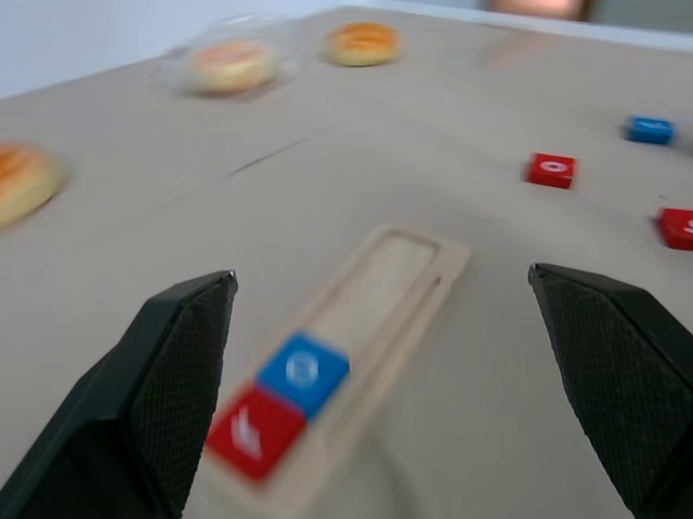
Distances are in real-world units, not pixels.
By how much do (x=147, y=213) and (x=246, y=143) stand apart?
120 mm

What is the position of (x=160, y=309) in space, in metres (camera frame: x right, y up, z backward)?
(-0.032, -0.008, -0.073)

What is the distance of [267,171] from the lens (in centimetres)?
33.4

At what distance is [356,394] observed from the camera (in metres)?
0.183

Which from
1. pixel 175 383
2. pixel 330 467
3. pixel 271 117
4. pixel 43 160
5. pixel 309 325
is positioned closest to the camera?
pixel 175 383

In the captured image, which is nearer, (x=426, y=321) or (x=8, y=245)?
(x=426, y=321)

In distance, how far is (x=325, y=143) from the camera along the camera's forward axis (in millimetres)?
369

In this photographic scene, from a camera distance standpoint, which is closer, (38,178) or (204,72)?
(38,178)

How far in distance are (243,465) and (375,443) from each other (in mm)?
51

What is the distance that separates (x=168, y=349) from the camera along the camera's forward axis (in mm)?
66

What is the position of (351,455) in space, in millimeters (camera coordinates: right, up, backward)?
(1, -74, -163)

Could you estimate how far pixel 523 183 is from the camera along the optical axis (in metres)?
0.306

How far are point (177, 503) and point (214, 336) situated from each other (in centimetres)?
3.0

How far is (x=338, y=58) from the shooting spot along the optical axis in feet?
1.705

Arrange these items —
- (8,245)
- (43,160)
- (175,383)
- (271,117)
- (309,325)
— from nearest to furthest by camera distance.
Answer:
(175,383)
(309,325)
(8,245)
(43,160)
(271,117)

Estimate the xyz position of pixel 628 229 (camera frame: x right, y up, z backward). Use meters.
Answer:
(0.172, 0.020, -0.259)

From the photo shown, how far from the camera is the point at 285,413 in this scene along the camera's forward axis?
168 millimetres

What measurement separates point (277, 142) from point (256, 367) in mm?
239

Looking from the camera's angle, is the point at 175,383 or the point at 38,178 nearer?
the point at 175,383

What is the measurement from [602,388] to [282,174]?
0.286m

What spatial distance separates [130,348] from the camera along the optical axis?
0.065m

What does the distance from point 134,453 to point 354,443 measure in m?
0.122

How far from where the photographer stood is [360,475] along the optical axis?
157mm
